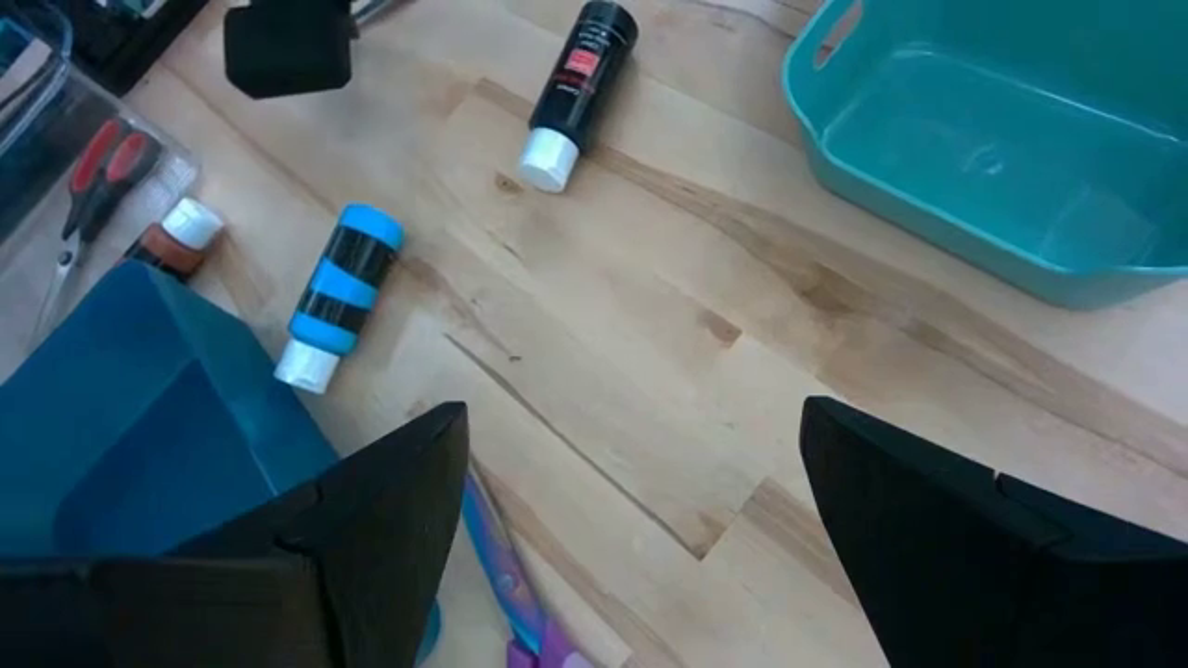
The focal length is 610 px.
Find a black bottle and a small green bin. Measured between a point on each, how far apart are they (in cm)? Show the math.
Black bottle: pixel (572, 93), depth ≈ 30.1 cm
Small green bin: pixel (1003, 149), depth ≈ 25.1 cm
Offset across the image ≈ 18.7 cm
Depth offset = 30.1 - 25.1 = 5.0 cm
Straight-line distance = √(offset across the image² + depth offset²) = √(18.7² + 5.0²) = 19.4 cm
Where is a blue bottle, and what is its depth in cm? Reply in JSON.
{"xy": [338, 294], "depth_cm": 30.9}
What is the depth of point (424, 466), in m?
0.08
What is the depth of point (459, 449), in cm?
9.8
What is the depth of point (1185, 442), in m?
0.20
